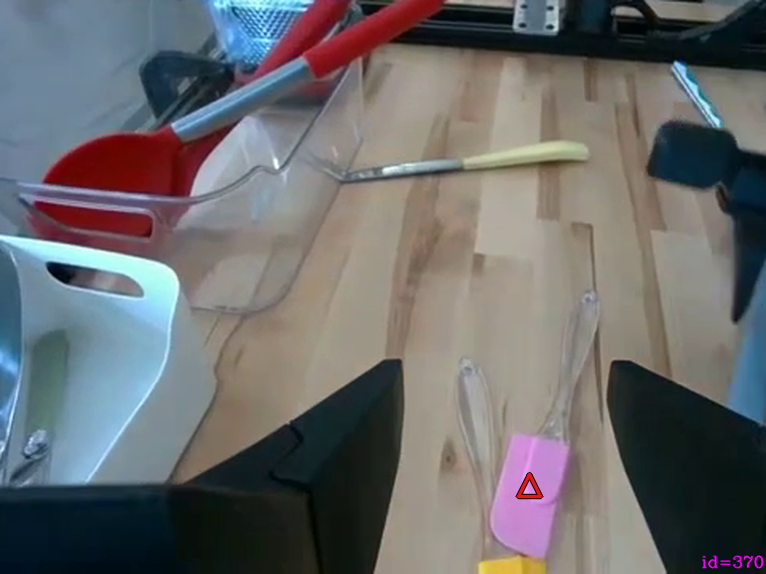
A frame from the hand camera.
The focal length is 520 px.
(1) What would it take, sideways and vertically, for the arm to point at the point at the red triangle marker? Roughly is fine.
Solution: Right 0.02 m, down 0.13 m.
